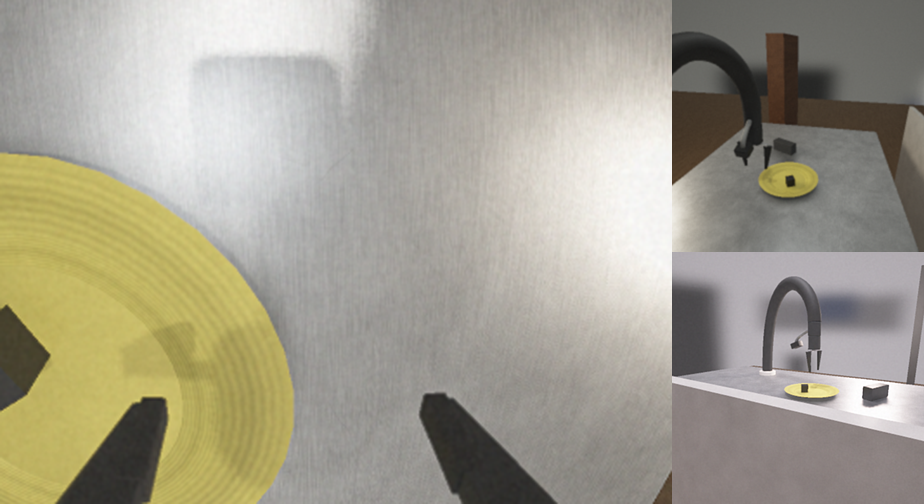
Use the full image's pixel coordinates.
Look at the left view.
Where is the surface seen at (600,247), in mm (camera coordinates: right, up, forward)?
(116, 1, 195)

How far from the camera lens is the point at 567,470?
9.80 inches

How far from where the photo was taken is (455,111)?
0.537 ft

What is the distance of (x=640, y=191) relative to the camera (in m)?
0.189

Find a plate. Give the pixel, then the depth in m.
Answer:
(98, 328), 0.167 m

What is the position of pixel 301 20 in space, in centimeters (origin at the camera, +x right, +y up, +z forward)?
(-1.0, 7.4, 14.4)

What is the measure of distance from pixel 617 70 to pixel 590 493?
0.817ft

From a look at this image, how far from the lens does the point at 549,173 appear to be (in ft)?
0.584

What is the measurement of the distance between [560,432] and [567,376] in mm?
38

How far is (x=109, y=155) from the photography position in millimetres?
149

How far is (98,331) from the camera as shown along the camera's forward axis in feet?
0.550

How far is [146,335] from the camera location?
0.171 metres

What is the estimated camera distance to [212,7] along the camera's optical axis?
0.138 metres
